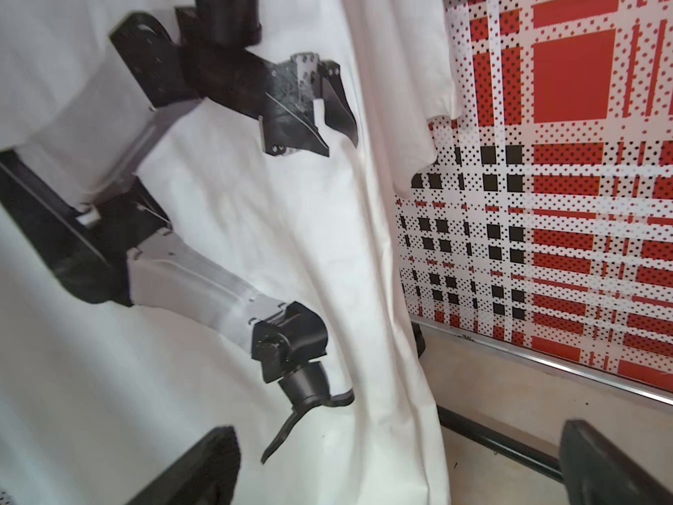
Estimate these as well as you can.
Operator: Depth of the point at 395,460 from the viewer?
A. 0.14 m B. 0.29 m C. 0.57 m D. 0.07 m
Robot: B
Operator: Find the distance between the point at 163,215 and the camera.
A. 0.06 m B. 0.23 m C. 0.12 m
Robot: B
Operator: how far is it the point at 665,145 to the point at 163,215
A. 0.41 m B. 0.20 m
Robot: A
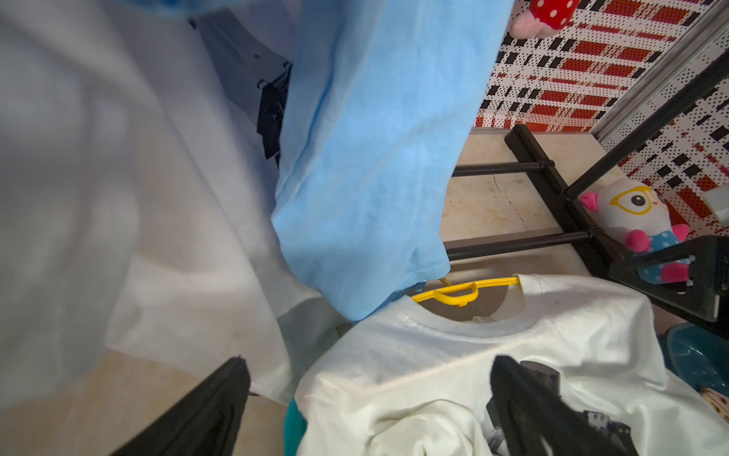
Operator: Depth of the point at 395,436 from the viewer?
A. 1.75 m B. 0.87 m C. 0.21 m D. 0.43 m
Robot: C
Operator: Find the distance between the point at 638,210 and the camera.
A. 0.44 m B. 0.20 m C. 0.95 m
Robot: A
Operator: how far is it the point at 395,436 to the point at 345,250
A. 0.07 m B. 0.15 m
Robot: B
